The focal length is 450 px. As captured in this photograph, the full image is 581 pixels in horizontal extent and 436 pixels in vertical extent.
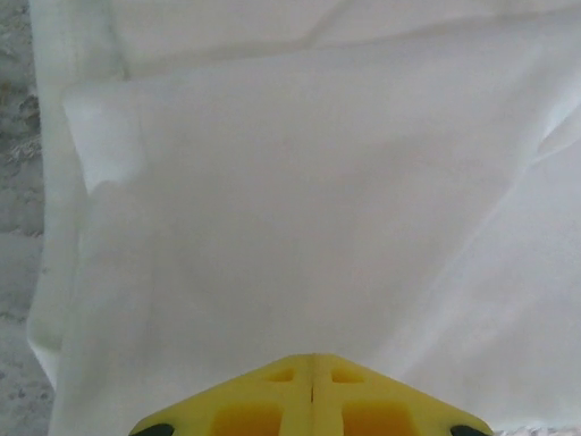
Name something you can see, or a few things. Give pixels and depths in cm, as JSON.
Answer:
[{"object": "white t-shirt", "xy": [311, 201], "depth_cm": 15.8}]

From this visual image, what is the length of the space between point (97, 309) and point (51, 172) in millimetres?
52

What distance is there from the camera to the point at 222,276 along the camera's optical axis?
0.518 feet

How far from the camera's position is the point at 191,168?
15.9 centimetres

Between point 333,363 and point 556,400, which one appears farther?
point 556,400

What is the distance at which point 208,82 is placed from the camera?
0.149m

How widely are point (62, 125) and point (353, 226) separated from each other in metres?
0.109

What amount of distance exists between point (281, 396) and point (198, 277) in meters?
0.093

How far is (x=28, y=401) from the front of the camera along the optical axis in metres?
0.160

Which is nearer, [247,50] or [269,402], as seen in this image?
[269,402]

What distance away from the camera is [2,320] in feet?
0.529

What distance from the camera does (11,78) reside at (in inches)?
6.39

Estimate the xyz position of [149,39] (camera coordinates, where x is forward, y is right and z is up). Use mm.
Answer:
(160, -51, 64)

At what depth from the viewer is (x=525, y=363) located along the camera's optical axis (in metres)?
0.153

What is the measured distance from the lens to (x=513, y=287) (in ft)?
0.502

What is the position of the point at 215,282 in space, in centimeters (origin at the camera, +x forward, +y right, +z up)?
(15.8, -2.6, -2.3)

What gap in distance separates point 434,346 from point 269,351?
5.7 cm
